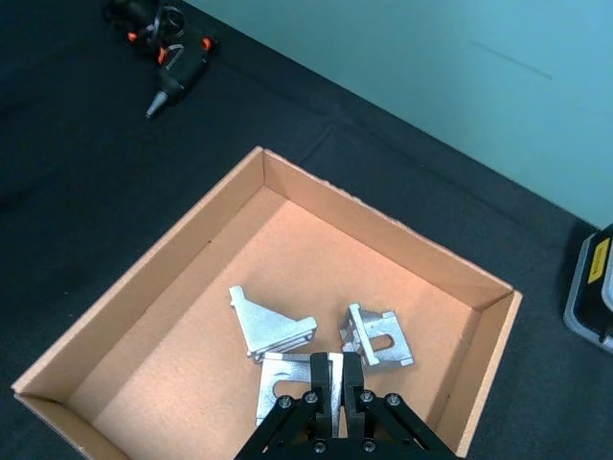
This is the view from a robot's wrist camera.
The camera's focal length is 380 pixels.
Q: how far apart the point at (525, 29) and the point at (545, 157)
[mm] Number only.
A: 198
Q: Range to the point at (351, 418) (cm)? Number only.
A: 13.5
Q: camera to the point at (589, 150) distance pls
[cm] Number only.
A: 53.5
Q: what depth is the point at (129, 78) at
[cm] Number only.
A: 35.9
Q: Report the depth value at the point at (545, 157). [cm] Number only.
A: 58.3
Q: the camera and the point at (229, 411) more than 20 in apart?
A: No.
